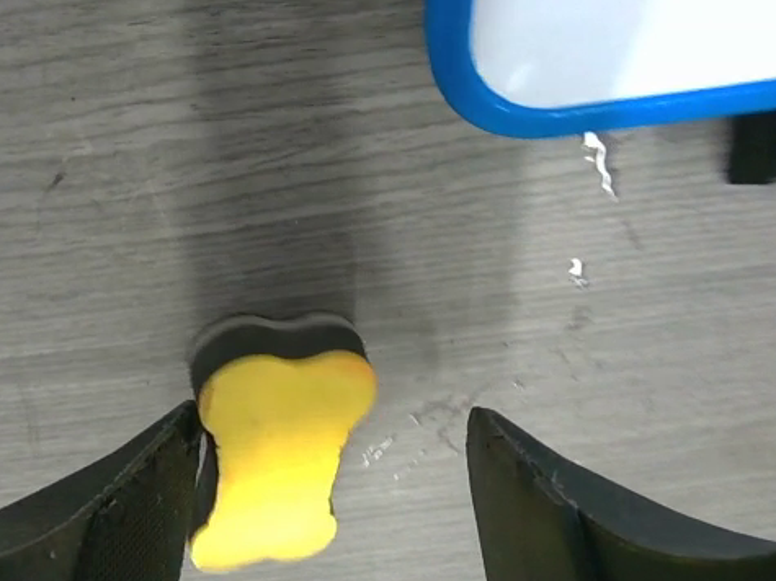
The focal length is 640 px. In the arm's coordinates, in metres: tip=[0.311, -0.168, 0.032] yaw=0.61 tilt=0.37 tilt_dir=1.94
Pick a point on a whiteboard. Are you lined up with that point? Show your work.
Whiteboard: pixel (575, 25)
Going straight down, the gripper lands at: (340, 418)
Offset right in the image ≈ 0.031 m
Offset up in the image ≈ 0.084 m
Image right, in the arm's axes = (cos(yaw), sin(yaw)) = (cos(0.61), sin(0.61)) = (0.820, 0.573)
Image up, in the arm's axes = (-sin(yaw), cos(yaw)) = (-0.573, 0.820)
Move = offset right × image right + offset up × image up = 0.031 × (0.820, 0.573) + 0.084 × (-0.573, 0.820) = (-0.023, 0.087) m
Target = tip + move = (0.311, -0.168) + (-0.023, 0.087) = (0.288, -0.081) m
Length of the move = √((-0.023)² + 0.087²) = 0.090 m
Lined up (within 0.02 m)? 0.090 ≥ 0.02, so no
